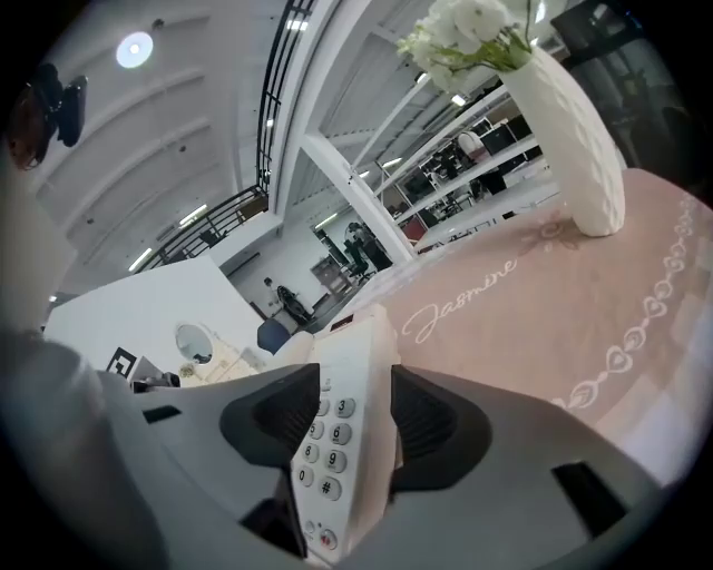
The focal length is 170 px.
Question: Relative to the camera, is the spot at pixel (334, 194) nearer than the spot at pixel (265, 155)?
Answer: nope

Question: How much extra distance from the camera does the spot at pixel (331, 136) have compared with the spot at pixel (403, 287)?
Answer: 2.04 m

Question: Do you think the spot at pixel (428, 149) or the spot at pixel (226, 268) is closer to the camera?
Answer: the spot at pixel (428, 149)

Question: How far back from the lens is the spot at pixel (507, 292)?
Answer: 0.14 m

